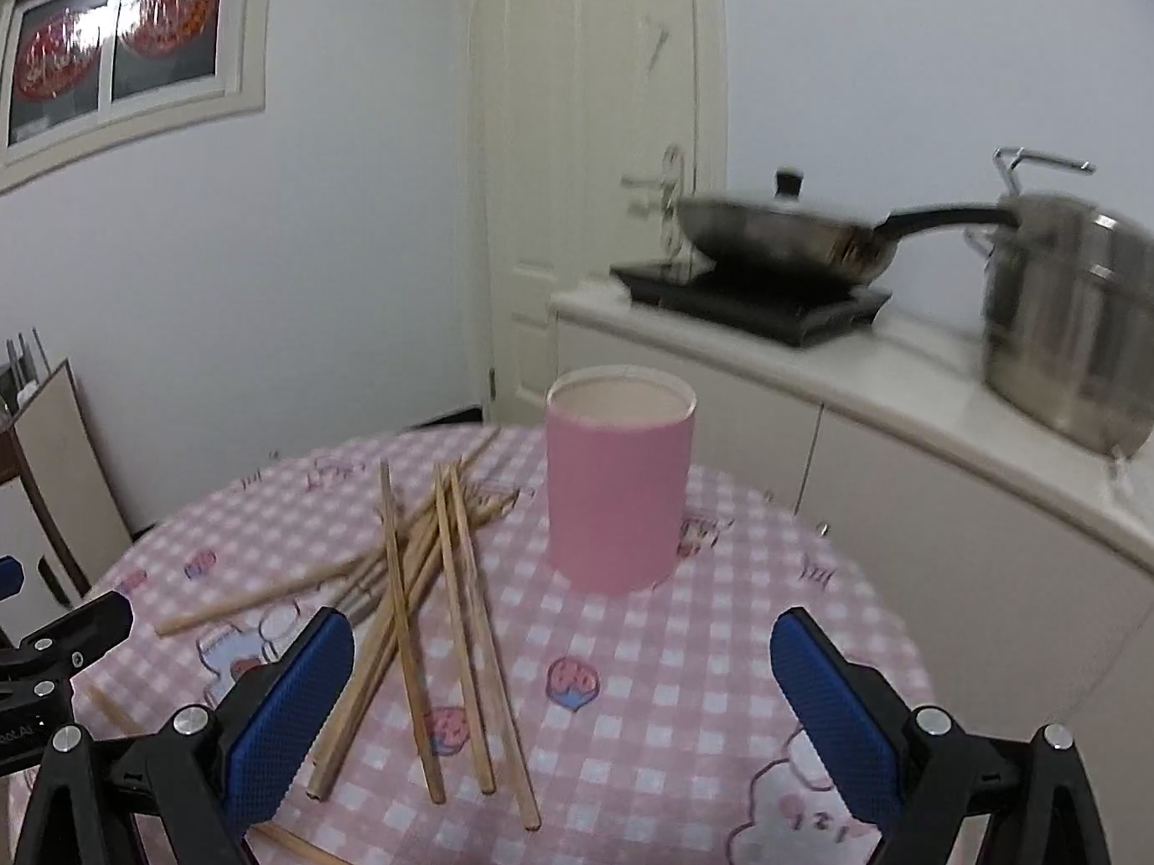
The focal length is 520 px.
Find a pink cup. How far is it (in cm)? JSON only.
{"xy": [606, 536], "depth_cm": 27.6}
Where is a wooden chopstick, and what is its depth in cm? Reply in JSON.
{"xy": [416, 683], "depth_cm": 23.4}
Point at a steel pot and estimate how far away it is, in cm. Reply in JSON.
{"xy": [788, 236], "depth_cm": 50.4}
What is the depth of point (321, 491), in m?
0.394
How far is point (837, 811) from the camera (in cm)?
16.5
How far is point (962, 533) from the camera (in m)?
0.339
